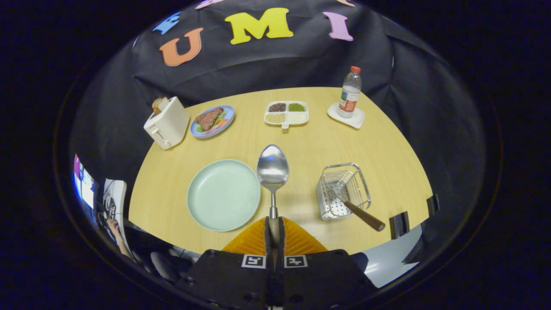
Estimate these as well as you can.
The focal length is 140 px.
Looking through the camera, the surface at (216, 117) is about 52 centimeters away.
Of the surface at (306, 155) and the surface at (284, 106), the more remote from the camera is the surface at (284, 106).
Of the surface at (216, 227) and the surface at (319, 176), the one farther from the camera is the surface at (319, 176).
